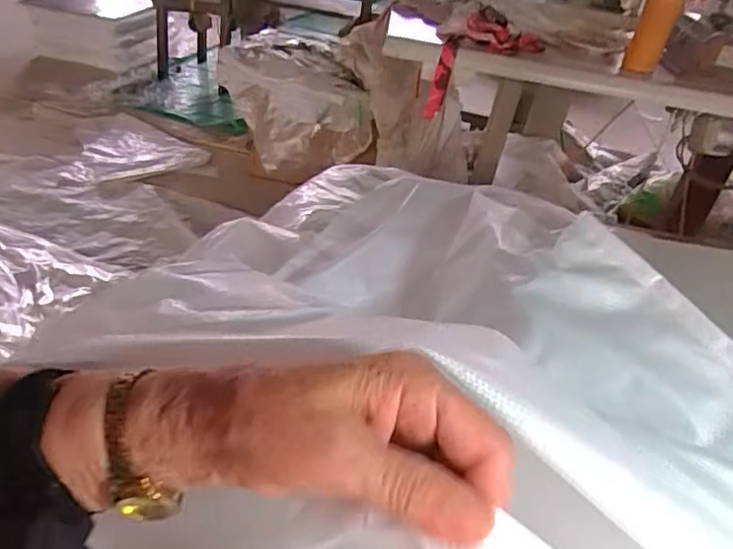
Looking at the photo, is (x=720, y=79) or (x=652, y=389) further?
(x=720, y=79)

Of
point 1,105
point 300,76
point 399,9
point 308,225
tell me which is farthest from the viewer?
point 1,105

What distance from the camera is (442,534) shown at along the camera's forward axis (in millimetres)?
203

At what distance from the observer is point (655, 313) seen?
44.3 cm

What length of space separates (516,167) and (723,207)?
64.7cm

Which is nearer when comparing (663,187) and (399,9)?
(399,9)

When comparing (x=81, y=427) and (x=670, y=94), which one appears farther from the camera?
(x=670, y=94)

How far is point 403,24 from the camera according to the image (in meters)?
1.580

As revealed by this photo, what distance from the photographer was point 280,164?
201.6cm

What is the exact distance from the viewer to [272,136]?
1.988 metres

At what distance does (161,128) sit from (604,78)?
1.674 metres

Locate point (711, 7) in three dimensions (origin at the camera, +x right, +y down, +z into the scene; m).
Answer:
(0.727, -0.569, 1.343)

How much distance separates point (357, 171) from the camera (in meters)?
1.277

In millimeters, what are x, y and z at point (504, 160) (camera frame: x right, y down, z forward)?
(471, -398, 2145)

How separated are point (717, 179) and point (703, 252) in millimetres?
1296

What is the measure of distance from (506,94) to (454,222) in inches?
34.02

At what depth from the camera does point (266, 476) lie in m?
0.220

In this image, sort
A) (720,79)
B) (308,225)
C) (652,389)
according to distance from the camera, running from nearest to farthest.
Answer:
(652,389), (308,225), (720,79)

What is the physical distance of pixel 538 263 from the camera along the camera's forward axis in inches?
18.60

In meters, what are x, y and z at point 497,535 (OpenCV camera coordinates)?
(0.042, 0.085, 0.203)

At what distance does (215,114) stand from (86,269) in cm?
136.3

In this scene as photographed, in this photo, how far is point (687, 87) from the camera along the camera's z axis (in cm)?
133.3

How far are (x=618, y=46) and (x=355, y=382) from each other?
4.537ft
